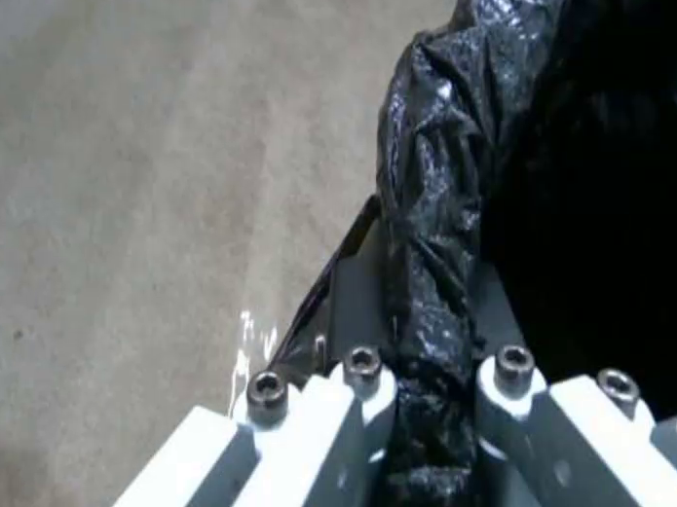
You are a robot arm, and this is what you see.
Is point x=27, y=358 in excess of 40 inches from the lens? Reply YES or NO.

NO

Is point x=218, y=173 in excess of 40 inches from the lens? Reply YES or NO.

NO

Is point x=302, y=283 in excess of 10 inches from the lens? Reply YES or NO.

YES

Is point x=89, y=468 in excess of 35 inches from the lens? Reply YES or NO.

NO

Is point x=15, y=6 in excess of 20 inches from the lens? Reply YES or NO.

YES

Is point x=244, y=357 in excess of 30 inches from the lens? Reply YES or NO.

NO

